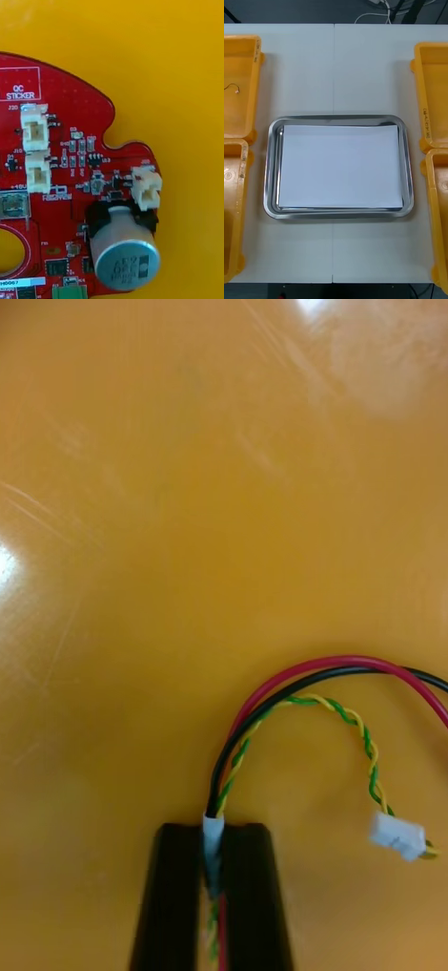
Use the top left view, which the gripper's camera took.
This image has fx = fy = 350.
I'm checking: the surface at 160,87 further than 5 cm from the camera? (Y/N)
Y
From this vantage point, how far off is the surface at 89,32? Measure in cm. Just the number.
8.8
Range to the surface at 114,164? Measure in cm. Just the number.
8.7
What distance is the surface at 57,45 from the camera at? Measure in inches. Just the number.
3.4
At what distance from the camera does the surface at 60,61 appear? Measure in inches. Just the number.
3.5
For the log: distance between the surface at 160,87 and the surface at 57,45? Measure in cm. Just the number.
2.8
